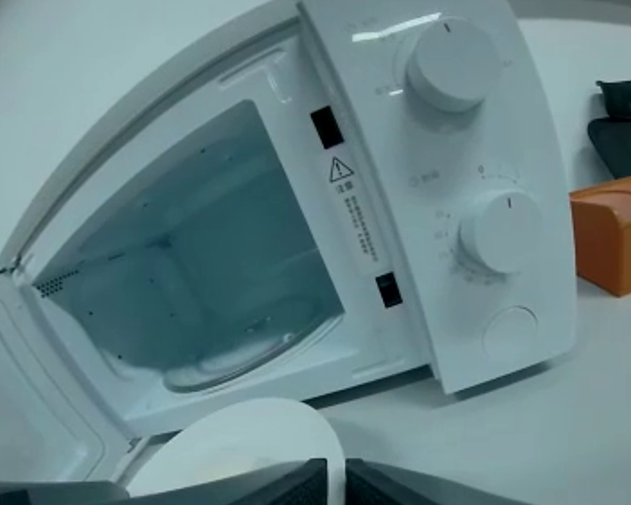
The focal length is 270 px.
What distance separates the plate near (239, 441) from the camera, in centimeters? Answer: 13.4
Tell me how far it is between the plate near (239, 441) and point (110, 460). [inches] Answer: 8.1
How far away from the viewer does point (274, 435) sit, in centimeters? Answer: 12.9
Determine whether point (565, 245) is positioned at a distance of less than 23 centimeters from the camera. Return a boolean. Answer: True
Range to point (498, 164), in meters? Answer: 0.111
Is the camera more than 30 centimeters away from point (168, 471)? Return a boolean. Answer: False
